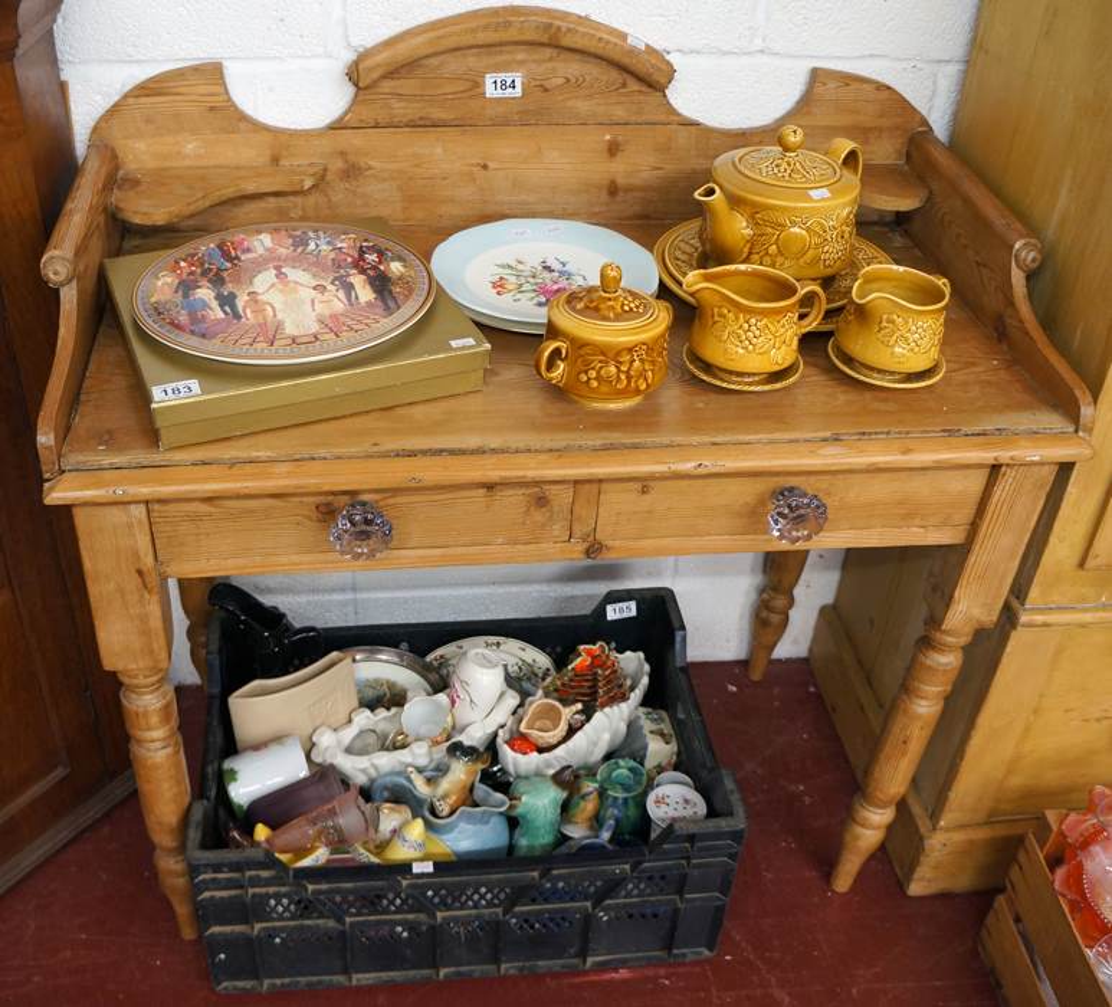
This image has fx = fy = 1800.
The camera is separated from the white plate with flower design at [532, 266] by 1.84 m.
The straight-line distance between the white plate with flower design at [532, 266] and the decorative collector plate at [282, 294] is 0.27 m.
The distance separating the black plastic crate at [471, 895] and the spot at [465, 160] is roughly 0.77 m.
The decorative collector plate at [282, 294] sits 1.71 m from the camera.
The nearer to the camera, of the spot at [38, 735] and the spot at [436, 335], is the spot at [436, 335].
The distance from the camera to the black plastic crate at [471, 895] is 1.88 m.
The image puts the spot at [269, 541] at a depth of 1.66 m.
